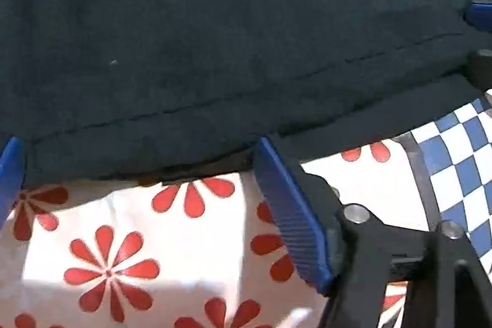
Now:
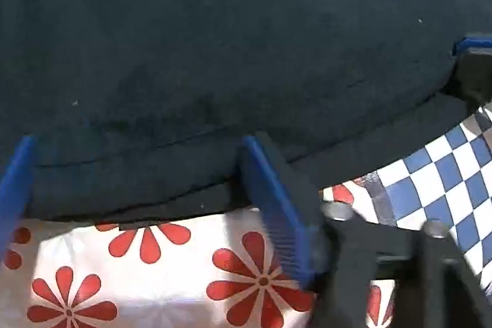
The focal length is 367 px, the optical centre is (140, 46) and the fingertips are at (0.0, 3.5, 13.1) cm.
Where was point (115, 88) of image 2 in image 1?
[156, 49]
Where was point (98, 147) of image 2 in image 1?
[142, 105]
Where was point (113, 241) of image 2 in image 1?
[156, 197]
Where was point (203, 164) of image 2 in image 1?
[244, 123]
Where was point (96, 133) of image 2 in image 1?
[140, 91]
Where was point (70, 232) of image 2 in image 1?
[110, 190]
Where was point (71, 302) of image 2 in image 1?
[111, 262]
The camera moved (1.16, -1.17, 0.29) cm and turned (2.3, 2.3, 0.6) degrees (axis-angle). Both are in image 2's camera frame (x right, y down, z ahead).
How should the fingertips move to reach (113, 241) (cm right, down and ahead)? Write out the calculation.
Same point in image 1: (156, 197)
Lens distortion: too large to triangulate
Estimated depth ≈ 12.3 cm
Right of the camera ≈ -1.0 cm
Down from the camera ≈ 7.3 cm
From the fingertips = (right, down, depth) - fingertips = (-1.0, 7.3, 12.3) - (0.0, 3.5, 13.1) = (-1.0, 3.8, -0.8) cm
Is that point where the fingertips would close? no
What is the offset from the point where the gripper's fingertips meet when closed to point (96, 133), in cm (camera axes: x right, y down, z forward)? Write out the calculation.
Same point in image 1: (140, 91)
Lens distortion: small
Without the rotation = (140, 91) rotated by (-2.3, -2.3, -0.6) degrees = (126, 106)
Shift in x = 126 - 96 = 30 px
Pixels from centre = 126 - 140 = -14 px
Depth = (focal length · move right - pixels from centre · move ahead) / shift = (367 · 1.16 - (-14) · 0.29) / 30 = (425.72 - (-4.06)) / 30 = 429.78 / 30 = 14.3 cm
Right of the camera = (x - centre x) · depth / focal length = (96 - 140) · 14.3 / 367 = -1.7 cm
Down from the camera = (y - centre y) · depth / focal length = (133 - 46) · 14.3 / 367 = 3.4 cm
From the fingertips = (right, down, depth) - fingertips = (-1.7, 3.4, 14.3) - (0.0, 3.5, 13.1) = (-1.7, -0.1, 1.2) cm
Is that point where the fingertips would close? maybe
